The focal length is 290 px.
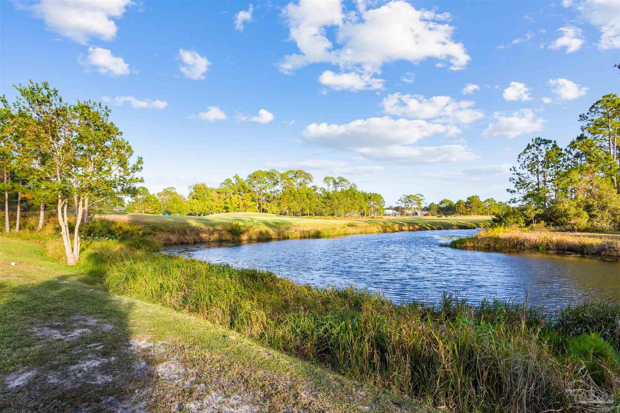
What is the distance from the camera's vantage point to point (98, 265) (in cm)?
1366

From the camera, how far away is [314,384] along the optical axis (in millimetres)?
4152

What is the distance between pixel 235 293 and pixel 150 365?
196 inches

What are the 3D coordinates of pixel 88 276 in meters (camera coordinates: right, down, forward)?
(-9.04, 2.86, 11.84)

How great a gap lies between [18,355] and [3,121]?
22.8 m

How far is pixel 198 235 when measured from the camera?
34.0m

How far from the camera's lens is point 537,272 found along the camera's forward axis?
54.7 ft

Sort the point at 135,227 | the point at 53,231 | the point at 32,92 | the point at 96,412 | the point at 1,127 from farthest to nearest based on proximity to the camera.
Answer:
the point at 135,227, the point at 53,231, the point at 1,127, the point at 32,92, the point at 96,412

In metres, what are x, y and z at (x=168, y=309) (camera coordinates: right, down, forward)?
(-3.82, 2.80, 7.82)

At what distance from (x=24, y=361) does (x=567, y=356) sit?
27.3 feet

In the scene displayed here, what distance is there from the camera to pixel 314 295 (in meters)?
9.91

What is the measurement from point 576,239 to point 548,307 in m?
18.3

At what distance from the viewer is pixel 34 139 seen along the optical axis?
12.2 metres

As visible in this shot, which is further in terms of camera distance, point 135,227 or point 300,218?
point 300,218

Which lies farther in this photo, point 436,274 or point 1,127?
point 1,127

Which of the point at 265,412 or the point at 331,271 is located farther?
the point at 331,271

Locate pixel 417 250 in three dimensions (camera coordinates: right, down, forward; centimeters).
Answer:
(998, 415, 2700)

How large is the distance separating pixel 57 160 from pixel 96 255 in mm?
4986

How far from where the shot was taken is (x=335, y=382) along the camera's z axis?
425 centimetres

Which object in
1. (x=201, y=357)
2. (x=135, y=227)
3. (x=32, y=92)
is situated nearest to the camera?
(x=201, y=357)

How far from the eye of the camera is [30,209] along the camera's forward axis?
122 ft

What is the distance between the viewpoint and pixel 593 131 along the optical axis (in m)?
39.2

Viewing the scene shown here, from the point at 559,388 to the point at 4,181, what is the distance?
1411 inches
